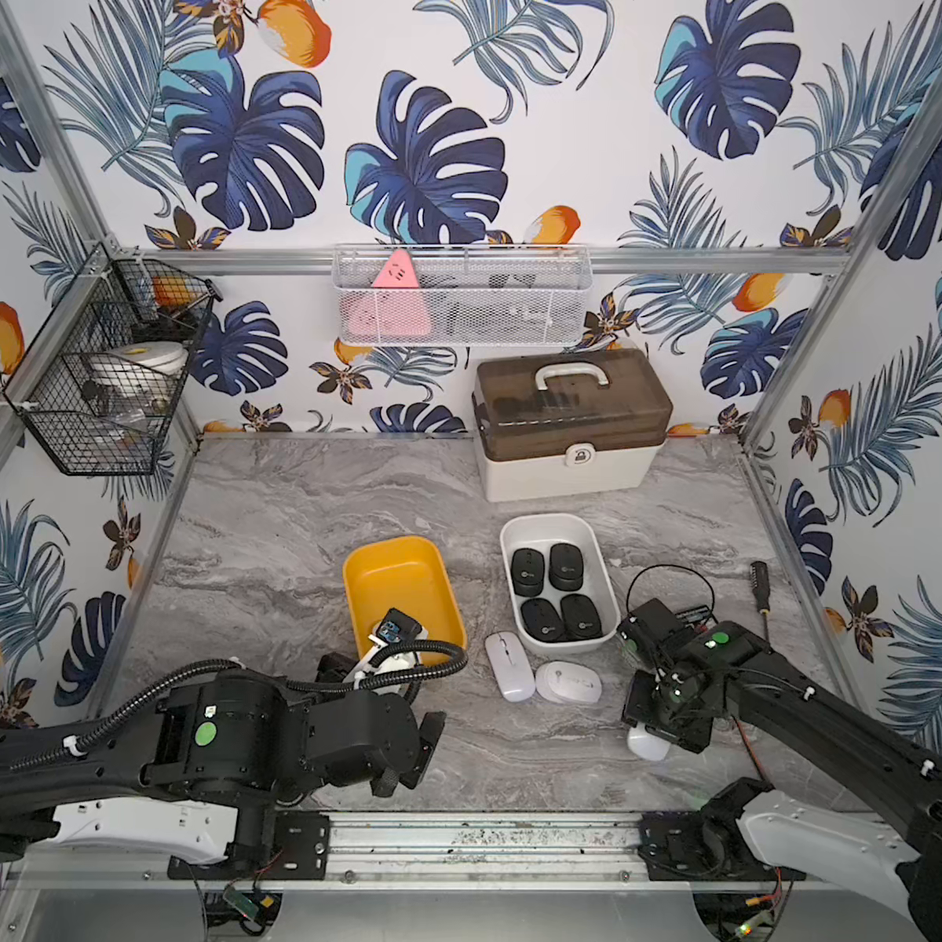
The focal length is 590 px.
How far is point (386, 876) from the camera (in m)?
0.751
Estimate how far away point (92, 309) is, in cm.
86.2
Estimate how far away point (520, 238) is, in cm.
94.0
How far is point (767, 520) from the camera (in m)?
1.126
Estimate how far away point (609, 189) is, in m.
0.881
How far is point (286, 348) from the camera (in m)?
1.109
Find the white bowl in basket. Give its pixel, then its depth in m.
(139, 364), 0.810 m
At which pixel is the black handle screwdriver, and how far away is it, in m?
(761, 569), 1.004 m
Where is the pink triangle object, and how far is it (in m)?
(390, 305), 0.891 m
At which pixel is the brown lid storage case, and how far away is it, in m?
(570, 422), 0.958 m
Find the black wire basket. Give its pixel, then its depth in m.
(103, 381), 0.820 m
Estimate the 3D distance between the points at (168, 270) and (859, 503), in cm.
117.7
